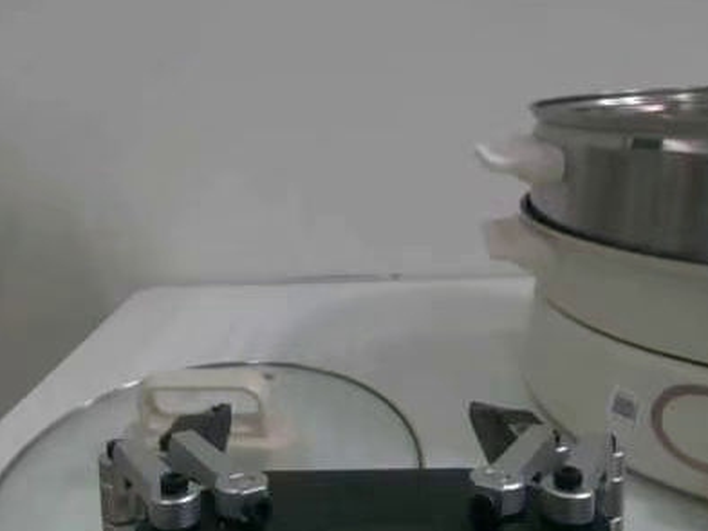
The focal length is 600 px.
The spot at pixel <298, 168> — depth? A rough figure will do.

28 in.

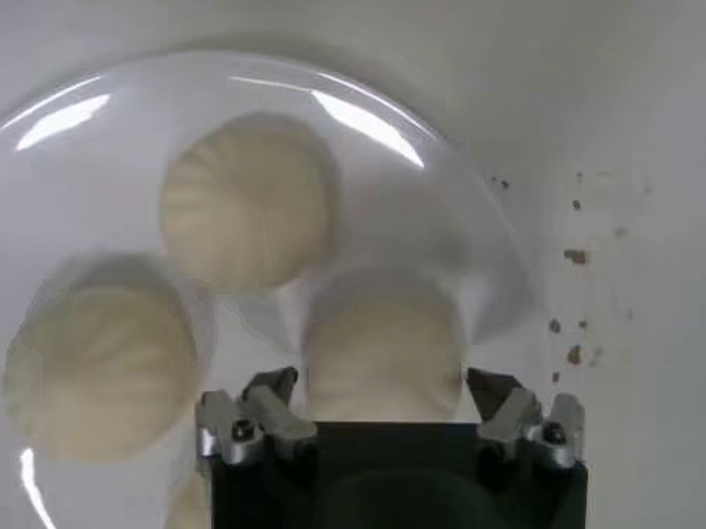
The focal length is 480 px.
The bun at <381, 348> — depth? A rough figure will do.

9 in.

